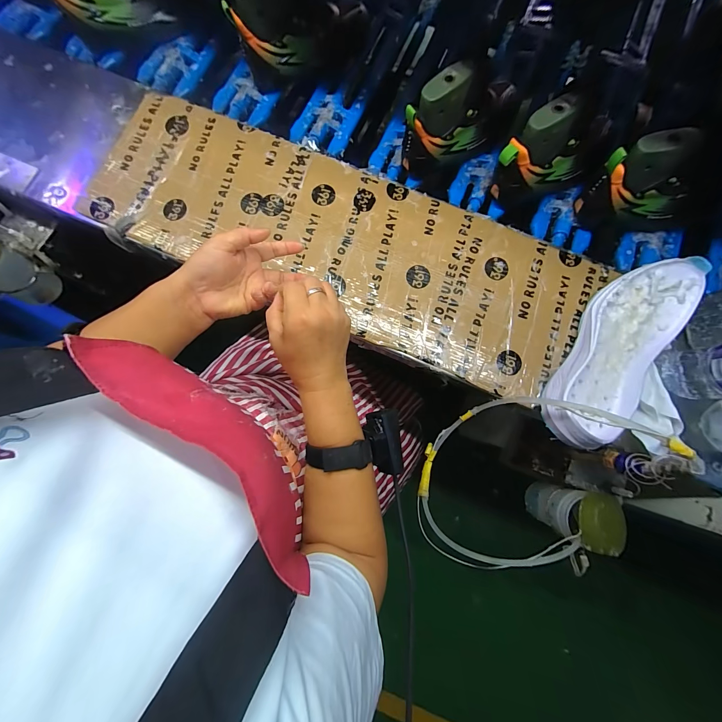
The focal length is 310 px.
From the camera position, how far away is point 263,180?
453 millimetres

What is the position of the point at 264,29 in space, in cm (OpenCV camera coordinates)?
(-14.3, -49.1, 45.3)

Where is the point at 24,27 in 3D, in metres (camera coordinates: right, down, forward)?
(-0.604, -0.600, 0.549)

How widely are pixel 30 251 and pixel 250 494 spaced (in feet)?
1.956

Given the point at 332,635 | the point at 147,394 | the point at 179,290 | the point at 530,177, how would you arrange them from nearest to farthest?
the point at 332,635, the point at 147,394, the point at 179,290, the point at 530,177

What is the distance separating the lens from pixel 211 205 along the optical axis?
0.445 metres

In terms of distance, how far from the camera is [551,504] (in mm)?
469

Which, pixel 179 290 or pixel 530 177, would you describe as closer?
pixel 179 290

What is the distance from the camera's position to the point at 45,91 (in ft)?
1.590

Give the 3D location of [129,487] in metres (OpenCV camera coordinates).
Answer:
(-0.145, 0.080, 0.192)

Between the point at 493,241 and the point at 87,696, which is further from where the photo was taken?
the point at 493,241

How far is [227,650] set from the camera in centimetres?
14.2

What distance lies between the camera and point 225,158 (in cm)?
45.8

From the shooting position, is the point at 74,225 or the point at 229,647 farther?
the point at 74,225

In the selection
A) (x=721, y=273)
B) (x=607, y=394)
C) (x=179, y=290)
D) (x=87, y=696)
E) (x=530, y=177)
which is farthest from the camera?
(x=721, y=273)

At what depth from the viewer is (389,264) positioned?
0.432 m

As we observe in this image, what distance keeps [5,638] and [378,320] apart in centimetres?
37.7

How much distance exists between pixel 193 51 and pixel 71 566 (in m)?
0.771

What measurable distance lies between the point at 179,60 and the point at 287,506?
0.751 metres

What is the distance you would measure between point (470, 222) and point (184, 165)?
433 mm

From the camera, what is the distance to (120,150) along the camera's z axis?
0.458 meters

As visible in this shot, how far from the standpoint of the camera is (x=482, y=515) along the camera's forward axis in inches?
39.49

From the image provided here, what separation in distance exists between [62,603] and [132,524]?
0.042 m
